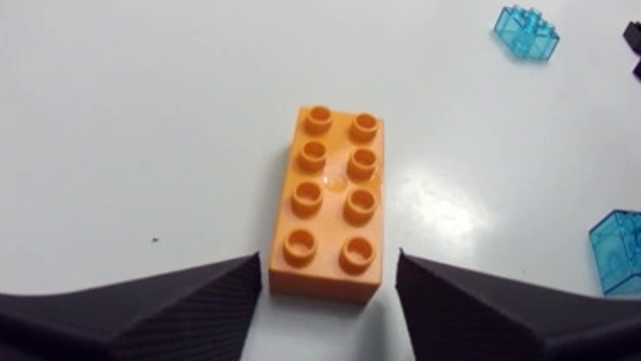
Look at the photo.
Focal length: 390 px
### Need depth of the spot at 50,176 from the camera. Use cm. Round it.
13 cm

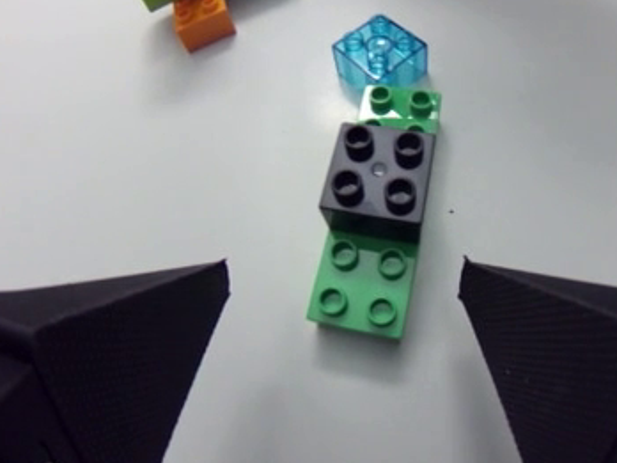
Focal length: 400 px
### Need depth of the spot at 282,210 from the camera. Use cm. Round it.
16 cm

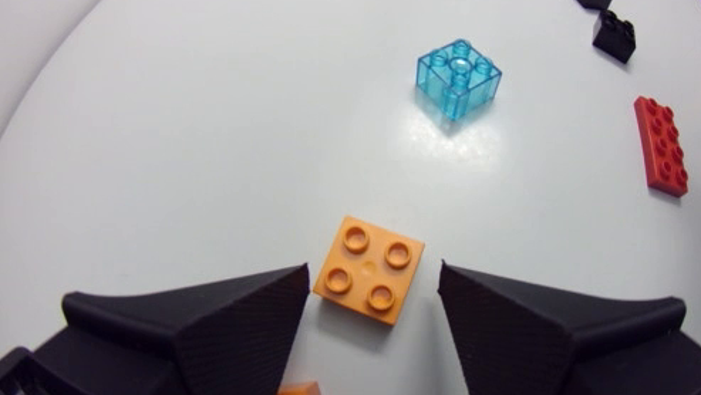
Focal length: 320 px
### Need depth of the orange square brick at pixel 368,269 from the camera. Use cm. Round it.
11 cm

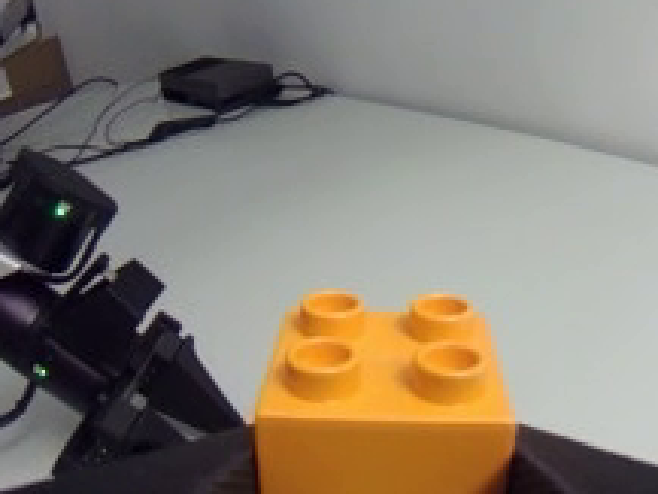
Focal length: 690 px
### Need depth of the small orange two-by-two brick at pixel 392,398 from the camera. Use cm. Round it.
9 cm

